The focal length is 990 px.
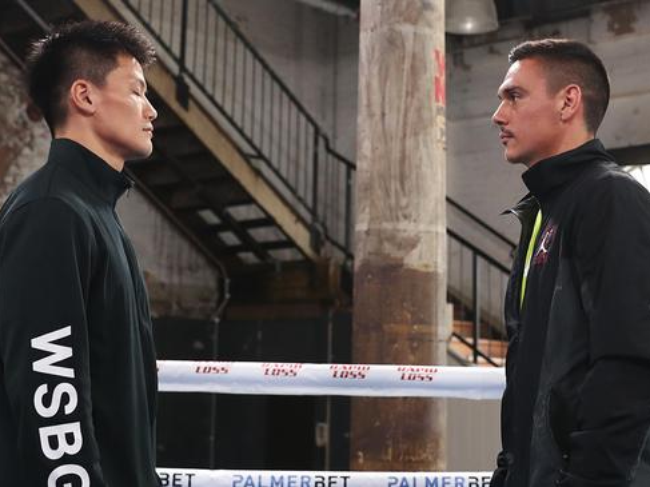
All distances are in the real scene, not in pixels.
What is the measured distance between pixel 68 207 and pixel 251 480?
1595 mm

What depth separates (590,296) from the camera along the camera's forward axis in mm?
1795

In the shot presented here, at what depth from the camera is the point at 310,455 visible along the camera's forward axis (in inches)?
331

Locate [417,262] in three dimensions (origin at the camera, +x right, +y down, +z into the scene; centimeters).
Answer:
(44, 9, 478)

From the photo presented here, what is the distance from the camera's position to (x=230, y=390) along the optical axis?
11.4 feet

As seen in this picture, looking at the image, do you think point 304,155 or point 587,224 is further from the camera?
point 304,155

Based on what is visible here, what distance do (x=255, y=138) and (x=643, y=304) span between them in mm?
8897

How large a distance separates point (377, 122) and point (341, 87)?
6438 mm

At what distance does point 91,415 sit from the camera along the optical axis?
1.74m

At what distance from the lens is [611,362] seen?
5.57 ft

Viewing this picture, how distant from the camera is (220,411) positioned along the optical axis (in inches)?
354

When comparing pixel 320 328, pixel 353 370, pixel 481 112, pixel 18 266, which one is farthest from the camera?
pixel 481 112

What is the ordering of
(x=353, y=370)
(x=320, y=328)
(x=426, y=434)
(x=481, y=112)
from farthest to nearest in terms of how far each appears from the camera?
(x=481, y=112), (x=320, y=328), (x=426, y=434), (x=353, y=370)

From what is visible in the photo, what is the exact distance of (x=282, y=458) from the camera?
340 inches

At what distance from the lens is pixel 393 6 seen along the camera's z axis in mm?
4864

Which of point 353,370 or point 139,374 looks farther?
point 353,370

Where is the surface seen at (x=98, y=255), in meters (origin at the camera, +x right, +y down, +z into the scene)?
(-0.42, 0.02, 1.85)

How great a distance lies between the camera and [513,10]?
10.0 m

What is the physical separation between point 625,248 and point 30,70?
120 centimetres

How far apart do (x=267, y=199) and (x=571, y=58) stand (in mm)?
6641

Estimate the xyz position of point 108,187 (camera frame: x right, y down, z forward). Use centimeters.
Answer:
(-44, -11, 200)

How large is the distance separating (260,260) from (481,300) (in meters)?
2.26

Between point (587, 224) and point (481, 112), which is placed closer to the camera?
point (587, 224)
